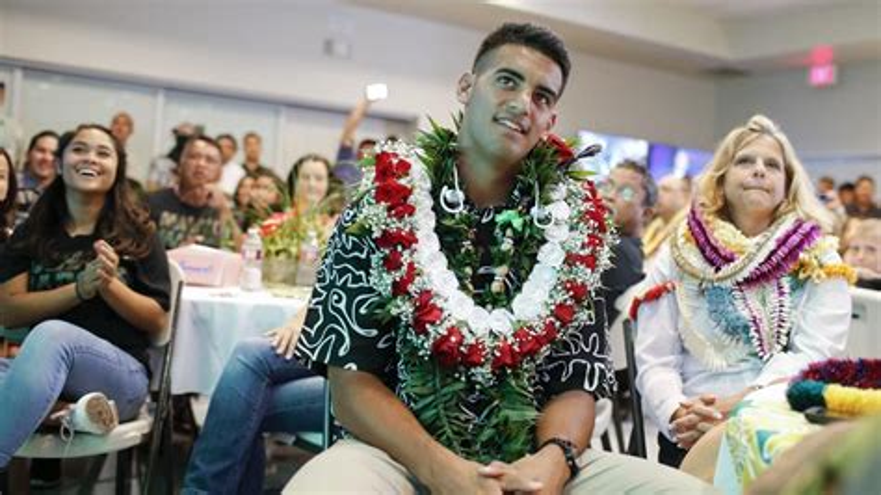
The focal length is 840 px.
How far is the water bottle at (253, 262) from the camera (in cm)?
313.9
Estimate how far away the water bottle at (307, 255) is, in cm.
319.1
